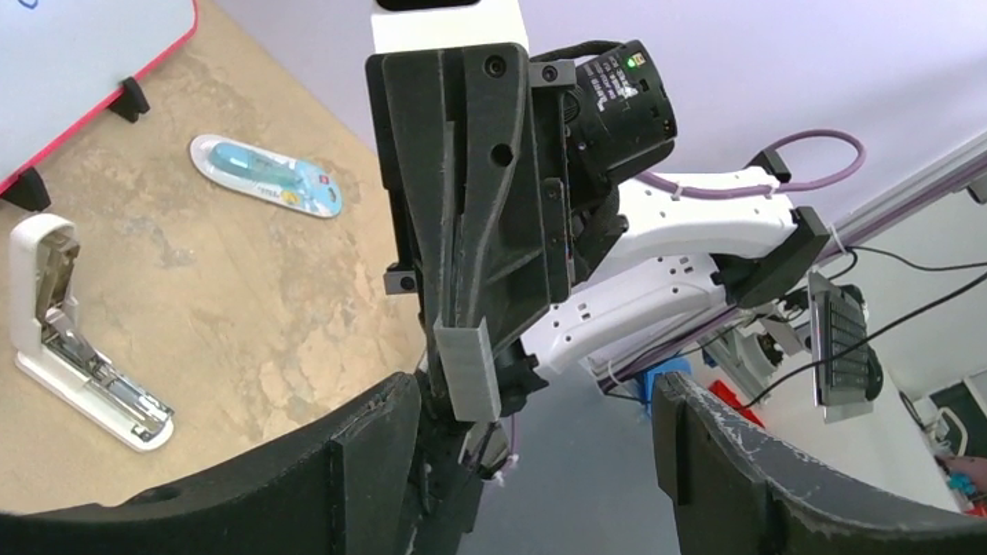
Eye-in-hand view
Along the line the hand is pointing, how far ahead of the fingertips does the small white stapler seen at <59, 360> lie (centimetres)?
Approx. 13.8 cm.
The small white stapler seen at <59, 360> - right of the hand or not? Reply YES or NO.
NO.
